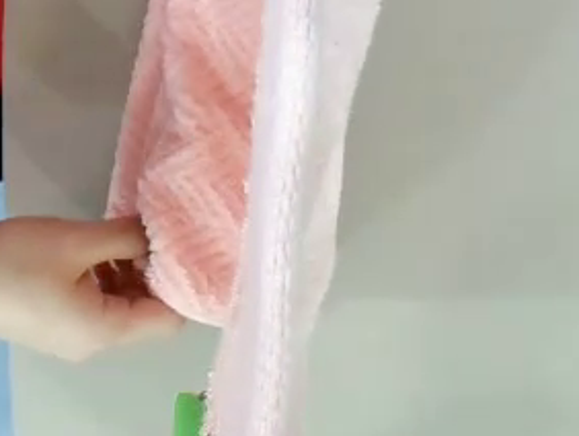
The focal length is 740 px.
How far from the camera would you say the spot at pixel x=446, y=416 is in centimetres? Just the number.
48.2

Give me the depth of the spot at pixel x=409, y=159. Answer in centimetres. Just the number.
46.0

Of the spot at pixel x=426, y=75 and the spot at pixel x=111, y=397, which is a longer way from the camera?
spot at pixel x=111, y=397

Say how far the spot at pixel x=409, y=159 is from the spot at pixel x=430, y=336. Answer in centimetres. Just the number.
11.5

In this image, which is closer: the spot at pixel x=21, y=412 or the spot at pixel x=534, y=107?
spot at pixel x=534, y=107

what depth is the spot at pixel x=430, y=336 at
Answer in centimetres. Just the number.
47.5

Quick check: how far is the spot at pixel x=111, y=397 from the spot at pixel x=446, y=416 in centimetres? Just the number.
24.6

